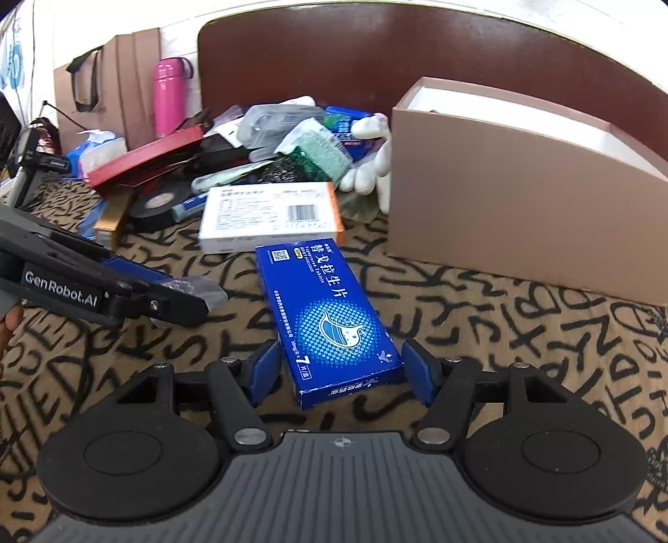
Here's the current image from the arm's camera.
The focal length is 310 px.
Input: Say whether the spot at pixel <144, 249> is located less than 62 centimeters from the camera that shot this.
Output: Yes
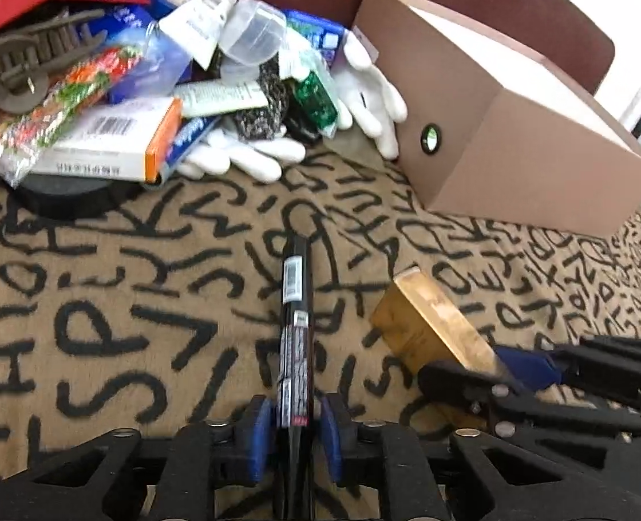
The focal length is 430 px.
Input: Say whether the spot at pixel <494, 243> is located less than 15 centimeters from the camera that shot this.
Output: No
